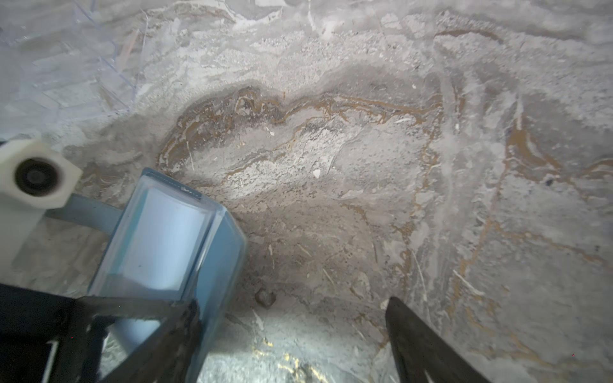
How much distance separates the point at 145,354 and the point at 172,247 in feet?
0.269

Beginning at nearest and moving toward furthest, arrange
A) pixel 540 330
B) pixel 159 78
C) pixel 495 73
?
pixel 540 330
pixel 495 73
pixel 159 78

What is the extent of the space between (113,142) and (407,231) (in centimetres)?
25.8

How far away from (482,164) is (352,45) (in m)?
0.118

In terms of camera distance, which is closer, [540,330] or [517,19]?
[540,330]

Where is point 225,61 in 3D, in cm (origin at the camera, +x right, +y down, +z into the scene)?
(-5.9, -10.5, 19.0)

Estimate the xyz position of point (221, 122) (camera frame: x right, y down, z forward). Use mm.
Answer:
(-58, -51, 178)

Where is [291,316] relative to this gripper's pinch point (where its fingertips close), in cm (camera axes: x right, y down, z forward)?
(0.1, 2.6, 4.1)

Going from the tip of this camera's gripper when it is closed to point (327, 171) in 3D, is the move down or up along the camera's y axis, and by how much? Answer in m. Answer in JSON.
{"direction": "up", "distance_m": 0.061}

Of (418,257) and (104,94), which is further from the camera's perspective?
(104,94)

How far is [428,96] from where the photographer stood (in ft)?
0.470

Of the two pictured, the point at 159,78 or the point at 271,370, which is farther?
the point at 159,78

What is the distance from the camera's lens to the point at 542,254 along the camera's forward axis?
113mm

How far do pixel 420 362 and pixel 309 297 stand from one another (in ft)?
0.229

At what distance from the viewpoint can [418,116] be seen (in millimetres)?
142

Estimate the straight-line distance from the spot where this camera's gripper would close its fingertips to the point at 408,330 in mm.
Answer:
47

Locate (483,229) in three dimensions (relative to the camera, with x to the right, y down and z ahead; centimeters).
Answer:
(10.9, 2.2, 12.1)

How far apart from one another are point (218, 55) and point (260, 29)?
43 millimetres

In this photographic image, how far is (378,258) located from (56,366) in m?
0.189

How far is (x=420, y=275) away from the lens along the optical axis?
0.407 feet

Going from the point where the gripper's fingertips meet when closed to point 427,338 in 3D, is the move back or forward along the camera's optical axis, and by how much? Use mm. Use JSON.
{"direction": "back", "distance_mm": 25}

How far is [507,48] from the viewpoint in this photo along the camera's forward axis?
0.453 feet

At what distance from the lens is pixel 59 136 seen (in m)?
0.223

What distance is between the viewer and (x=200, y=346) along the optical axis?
92mm

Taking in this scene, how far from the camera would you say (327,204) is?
14.5cm

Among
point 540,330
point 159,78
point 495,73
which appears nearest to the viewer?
point 540,330

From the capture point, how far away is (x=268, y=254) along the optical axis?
0.147m
